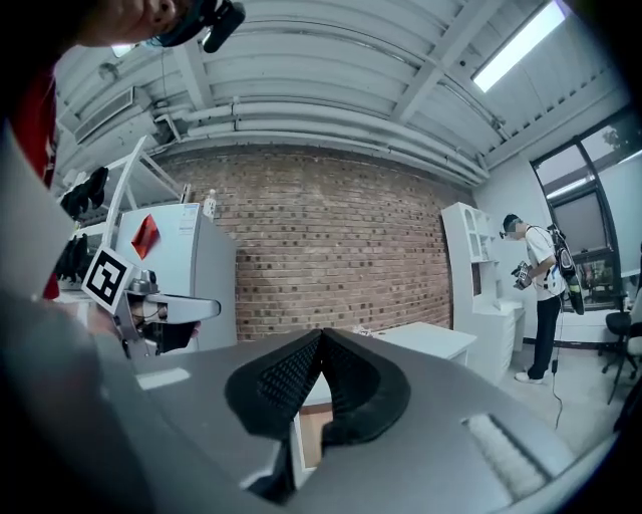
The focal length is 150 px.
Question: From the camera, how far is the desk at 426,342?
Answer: Approximately 0.784 m

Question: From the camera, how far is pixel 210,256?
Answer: Approximately 0.616 m

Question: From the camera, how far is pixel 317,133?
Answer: Approximately 1.174 m

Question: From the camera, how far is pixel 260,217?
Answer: Approximately 1.140 m

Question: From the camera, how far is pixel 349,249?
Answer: Approximately 1.233 m

